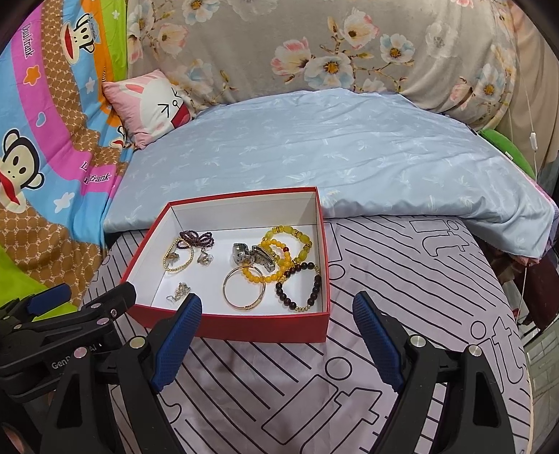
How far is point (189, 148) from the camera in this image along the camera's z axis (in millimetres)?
583

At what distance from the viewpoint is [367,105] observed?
2.430 ft

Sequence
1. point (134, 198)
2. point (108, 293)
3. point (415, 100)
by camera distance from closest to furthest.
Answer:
point (108, 293)
point (134, 198)
point (415, 100)

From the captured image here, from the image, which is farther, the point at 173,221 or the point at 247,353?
the point at 173,221

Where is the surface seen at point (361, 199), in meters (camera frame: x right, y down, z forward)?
(0.121, -0.041, 0.316)

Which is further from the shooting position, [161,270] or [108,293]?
[161,270]

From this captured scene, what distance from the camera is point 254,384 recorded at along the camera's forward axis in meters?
0.174

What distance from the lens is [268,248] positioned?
300 mm

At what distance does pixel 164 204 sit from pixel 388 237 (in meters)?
0.380

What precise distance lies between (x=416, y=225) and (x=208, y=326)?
321mm

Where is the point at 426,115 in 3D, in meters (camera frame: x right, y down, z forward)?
(0.633, -0.489, 0.724)

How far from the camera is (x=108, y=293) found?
10.9 centimetres

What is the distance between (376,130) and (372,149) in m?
0.160

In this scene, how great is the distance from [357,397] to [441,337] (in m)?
0.113

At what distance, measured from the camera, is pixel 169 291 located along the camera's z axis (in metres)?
0.271

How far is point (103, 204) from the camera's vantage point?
1.297ft

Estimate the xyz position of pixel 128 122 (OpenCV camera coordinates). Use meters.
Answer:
(-0.583, -0.415, 0.658)

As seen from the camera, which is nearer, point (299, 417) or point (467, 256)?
point (299, 417)

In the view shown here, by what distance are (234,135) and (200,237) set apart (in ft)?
1.294

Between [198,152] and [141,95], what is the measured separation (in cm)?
47.7

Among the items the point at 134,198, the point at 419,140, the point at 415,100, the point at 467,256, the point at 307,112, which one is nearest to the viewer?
the point at 467,256

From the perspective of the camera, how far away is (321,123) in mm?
617

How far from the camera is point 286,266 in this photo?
0.885ft
